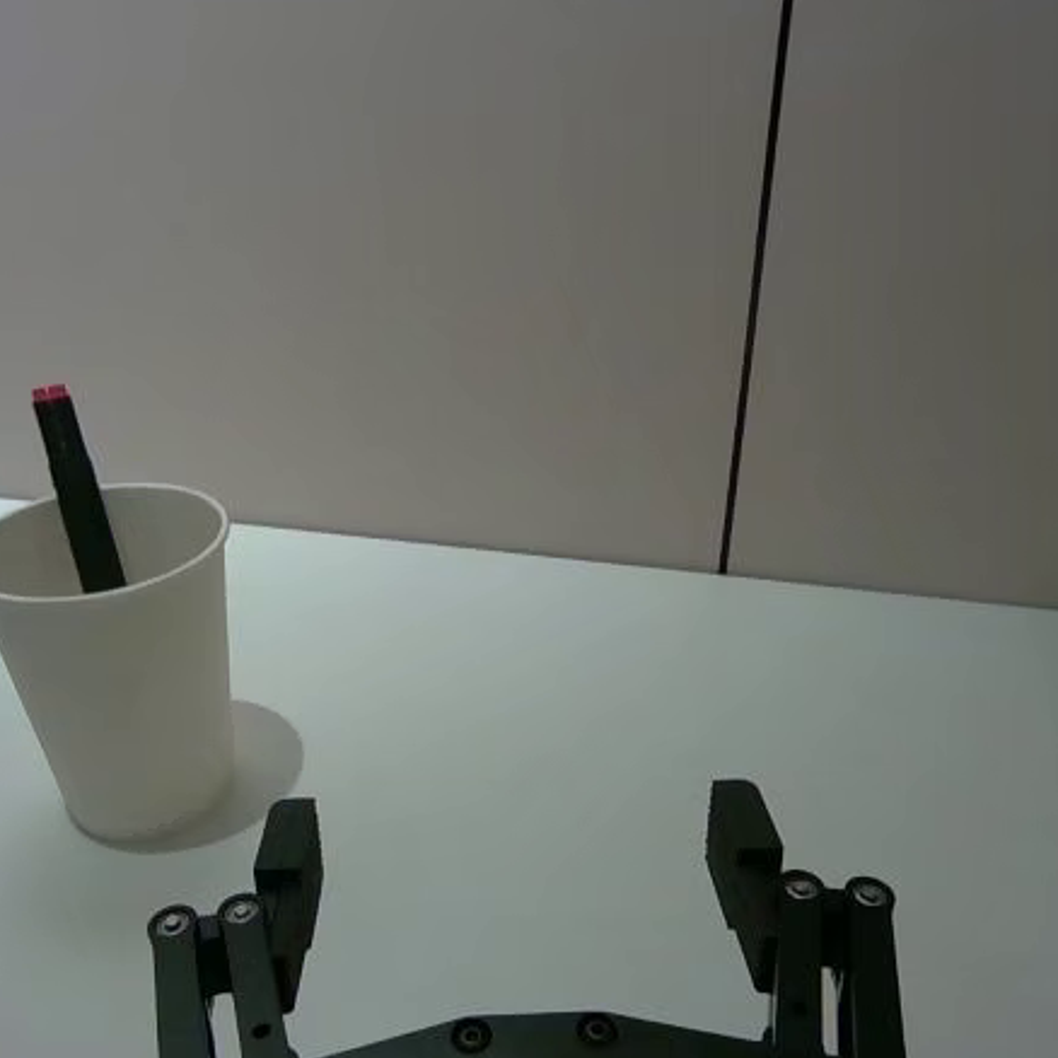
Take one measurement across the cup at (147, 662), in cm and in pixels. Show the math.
Real size ≈ 7.3 cm
Edges: (4, 664), (227, 661)
Apparent size = √((227 − 4)² + (664 − 661)²) = 223 px
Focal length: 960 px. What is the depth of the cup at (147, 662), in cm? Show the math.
Depth = focal length × real size / apparent size = 960 × 7.3 / 223 = 31.4 cm
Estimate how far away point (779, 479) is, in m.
0.490
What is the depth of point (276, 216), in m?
0.495
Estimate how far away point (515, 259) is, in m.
0.473
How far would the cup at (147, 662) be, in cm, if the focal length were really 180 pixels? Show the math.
Depth = focal length × real size / apparent size = 180 × 7.3 / 223 = 5.9 cm
